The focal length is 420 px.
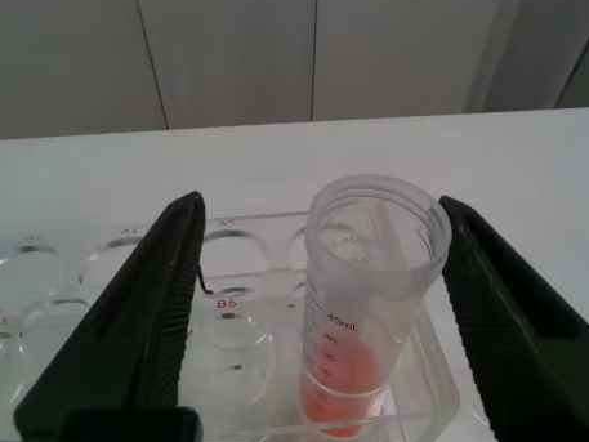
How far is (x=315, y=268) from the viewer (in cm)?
8.8

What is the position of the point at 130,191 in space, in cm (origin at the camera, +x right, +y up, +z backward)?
(-10.8, 2.0, -27.1)

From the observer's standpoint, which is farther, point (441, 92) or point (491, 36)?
point (441, 92)

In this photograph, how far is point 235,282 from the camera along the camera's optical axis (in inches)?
5.69

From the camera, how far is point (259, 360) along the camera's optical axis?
0.414ft

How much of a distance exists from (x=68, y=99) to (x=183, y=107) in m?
0.27

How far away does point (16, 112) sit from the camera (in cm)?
90.4

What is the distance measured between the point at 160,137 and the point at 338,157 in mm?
134

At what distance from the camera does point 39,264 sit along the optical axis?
0.15 m

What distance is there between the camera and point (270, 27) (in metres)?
0.97

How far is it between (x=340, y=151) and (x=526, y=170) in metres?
0.13

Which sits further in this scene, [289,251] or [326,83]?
[326,83]

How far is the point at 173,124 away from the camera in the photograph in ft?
3.60

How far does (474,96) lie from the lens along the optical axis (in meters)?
0.86

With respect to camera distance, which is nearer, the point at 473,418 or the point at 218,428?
the point at 218,428

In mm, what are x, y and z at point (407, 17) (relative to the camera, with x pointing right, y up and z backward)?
(221, 400, -824)

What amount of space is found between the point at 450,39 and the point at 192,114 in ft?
2.10

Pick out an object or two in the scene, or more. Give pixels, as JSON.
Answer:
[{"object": "clear graduated tube", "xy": [375, 308]}, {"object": "clear rack", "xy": [67, 331]}]
